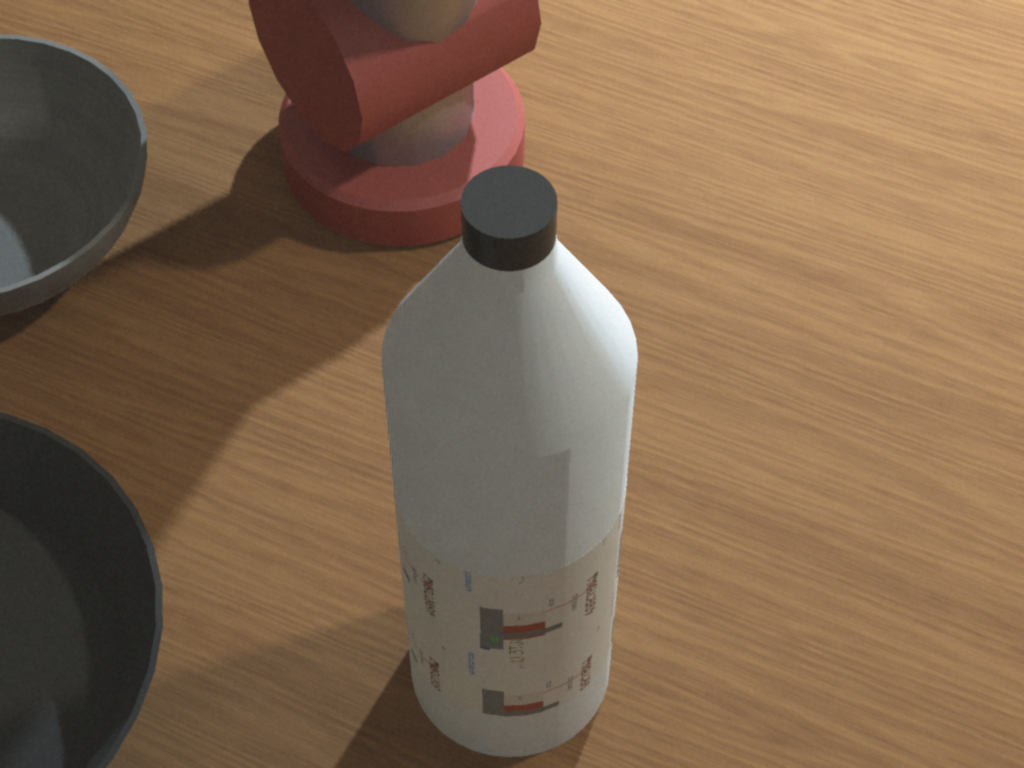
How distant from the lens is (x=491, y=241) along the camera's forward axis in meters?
0.571

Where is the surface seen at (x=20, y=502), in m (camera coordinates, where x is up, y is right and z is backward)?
(-0.055, -0.228, -0.867)

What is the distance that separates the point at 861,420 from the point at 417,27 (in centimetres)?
28.4

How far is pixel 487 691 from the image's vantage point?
755 millimetres

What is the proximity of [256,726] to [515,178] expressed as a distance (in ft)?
1.093

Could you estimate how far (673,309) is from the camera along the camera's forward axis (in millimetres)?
946

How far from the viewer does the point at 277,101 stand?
1031 millimetres

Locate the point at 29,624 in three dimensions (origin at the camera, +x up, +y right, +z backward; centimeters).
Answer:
(-10.8, -21.6, -83.7)

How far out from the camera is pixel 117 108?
966mm

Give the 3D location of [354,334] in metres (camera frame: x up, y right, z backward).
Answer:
(0.025, -0.079, -0.937)

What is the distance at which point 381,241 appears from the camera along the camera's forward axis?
0.964m

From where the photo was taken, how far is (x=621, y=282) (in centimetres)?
95.7

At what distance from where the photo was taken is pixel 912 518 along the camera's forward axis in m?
0.874

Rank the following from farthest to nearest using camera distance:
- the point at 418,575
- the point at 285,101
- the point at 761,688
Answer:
the point at 285,101
the point at 761,688
the point at 418,575

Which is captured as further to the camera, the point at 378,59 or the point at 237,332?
the point at 237,332

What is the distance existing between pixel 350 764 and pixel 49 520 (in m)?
0.186

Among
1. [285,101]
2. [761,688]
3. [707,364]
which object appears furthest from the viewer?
[285,101]

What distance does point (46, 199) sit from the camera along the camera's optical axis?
38.75 inches

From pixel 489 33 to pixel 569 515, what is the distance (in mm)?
328

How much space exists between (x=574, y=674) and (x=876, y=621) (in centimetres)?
16.2

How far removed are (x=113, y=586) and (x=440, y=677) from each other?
0.168m

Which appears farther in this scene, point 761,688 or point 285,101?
point 285,101

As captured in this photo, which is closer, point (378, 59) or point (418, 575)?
point (418, 575)
